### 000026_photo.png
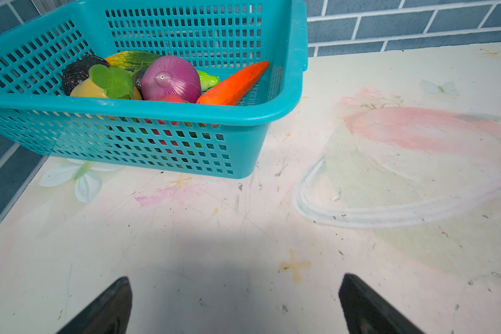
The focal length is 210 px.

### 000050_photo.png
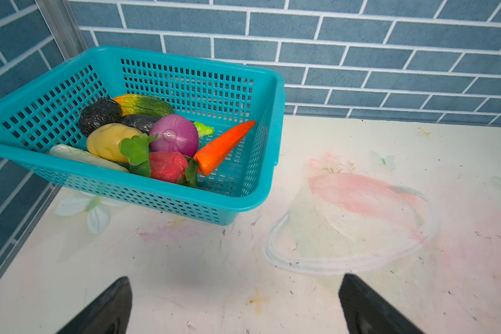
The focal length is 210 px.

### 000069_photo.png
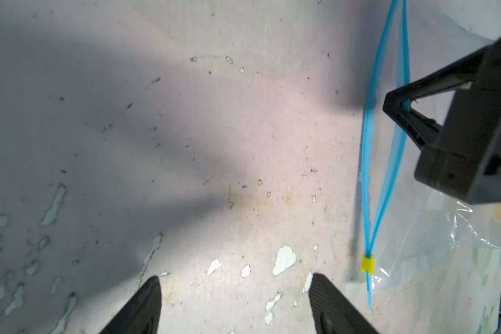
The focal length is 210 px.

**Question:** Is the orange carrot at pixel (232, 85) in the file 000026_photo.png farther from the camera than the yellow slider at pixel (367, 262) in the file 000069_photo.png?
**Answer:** Yes.

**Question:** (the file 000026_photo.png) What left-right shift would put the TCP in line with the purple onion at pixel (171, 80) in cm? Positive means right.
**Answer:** -7.3

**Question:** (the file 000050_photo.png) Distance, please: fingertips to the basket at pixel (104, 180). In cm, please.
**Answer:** 16.9

